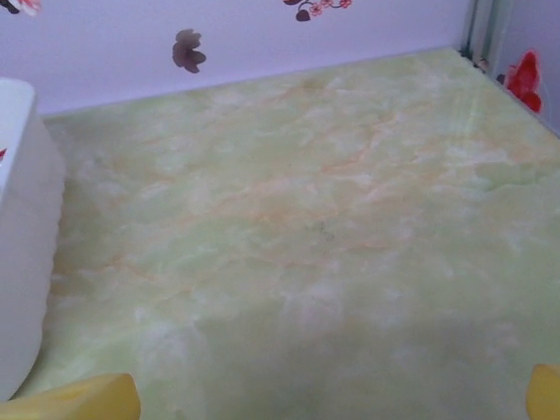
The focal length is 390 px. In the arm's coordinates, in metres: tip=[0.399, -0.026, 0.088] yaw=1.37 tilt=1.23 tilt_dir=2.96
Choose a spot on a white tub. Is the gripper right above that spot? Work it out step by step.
White tub: pixel (31, 166)
Where the gripper would land: below the image
Error right in the image ≈ -0.169 m
Error up in the image ≈ 0.144 m
Image right, in the arm's axes = (cos(yaw), sin(yaw)) = (cos(1.37), sin(1.37)) = (0.199, 0.980)
Image up, in the arm's axes = (-sin(yaw), cos(yaw)) = (-0.980, 0.199)
Move = error right × image right + error up × image up = -0.169 × (0.199, 0.980) + 0.144 × (-0.980, 0.199) = (-0.175, -0.137) m
New position = tip + move = (0.399, -0.026) + (-0.175, -0.137) = (0.224, -0.163) m
Length of the move = √((-0.175)² + (-0.137)²) = 0.222 m
Lined up (within 0.02 m)? 0.222 ≥ 0.02, so no
